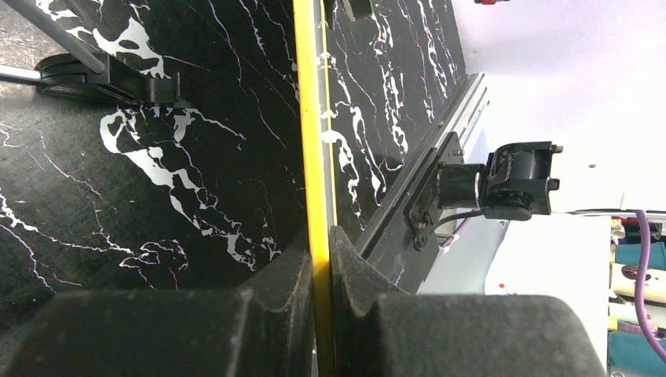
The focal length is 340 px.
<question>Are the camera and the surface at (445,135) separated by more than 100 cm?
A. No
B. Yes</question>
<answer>A.</answer>
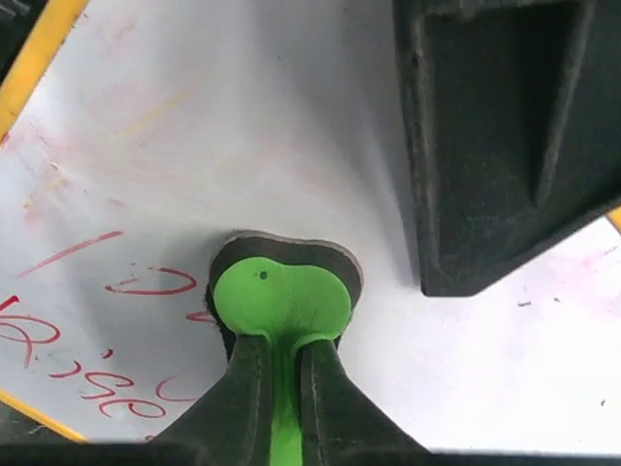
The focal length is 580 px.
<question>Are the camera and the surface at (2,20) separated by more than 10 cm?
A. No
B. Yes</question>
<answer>B.</answer>
